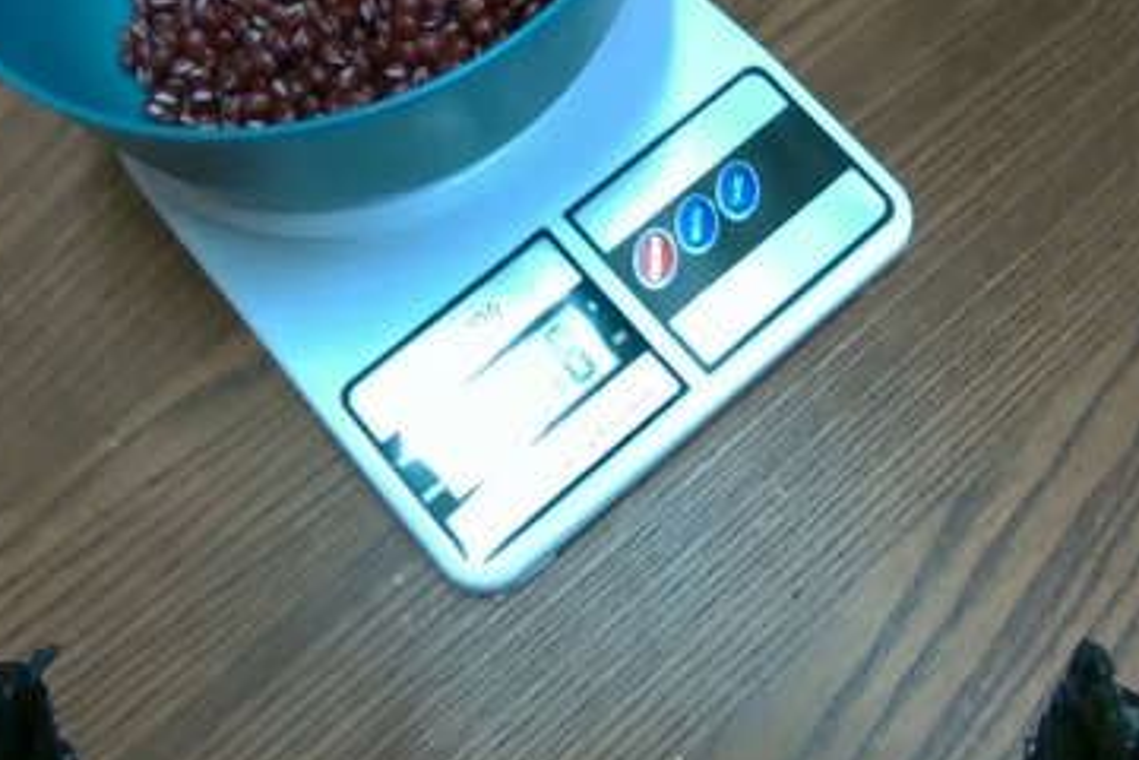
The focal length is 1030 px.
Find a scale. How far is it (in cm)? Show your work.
Position in the image: (514, 321)
Endpoints: (300, 391), (743, 28)
Apparent span = √((743 − 300)² + (391 − 28)²) = 573 px
Real span ≈ 15.2 cm
Distance from the camera = focal length × real span / apparent span = 1030 × 15.2 / 573 = 27.3 cm
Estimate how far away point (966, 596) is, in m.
0.245
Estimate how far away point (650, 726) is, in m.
0.241
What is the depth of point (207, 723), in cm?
24.8
